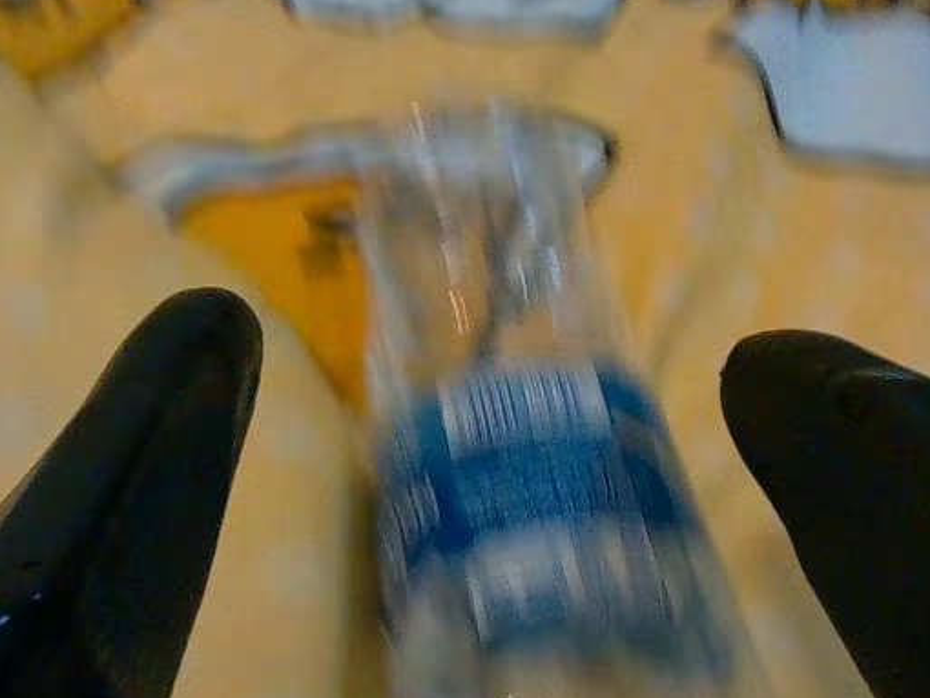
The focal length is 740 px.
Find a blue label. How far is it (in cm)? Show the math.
Location: (527, 482)
Endpoints: (379, 518), (669, 485)
Apparent span = sqrt((669 - 379)^2 + (518 - 485)^2) = 292 px
Real span: about 5.2 cm
Distance = focal length * real span / apparent span = 740 * 5.2 / 292 = 13.2 cm
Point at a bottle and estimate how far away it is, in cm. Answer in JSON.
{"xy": [558, 604], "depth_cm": 11.0}
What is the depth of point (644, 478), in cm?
13.0
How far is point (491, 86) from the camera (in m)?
0.273
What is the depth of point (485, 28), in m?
0.304
